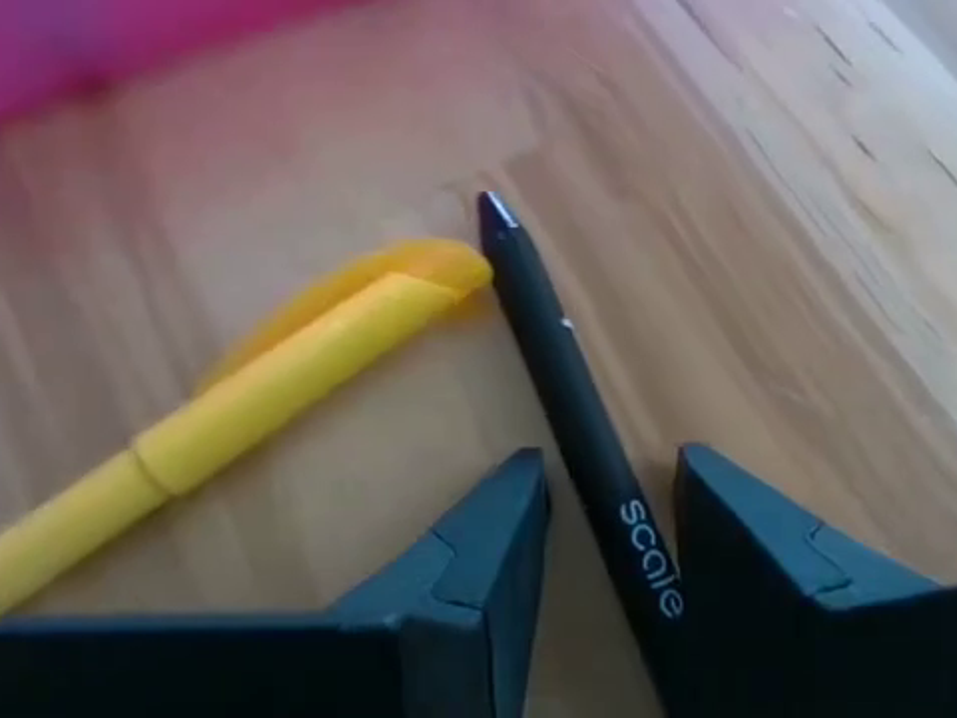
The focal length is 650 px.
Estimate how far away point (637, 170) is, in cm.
11.2
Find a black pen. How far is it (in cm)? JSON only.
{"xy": [579, 427], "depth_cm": 9.3}
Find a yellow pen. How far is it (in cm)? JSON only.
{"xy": [272, 379], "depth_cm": 9.2}
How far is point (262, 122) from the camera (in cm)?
11.8
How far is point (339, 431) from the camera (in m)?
0.097
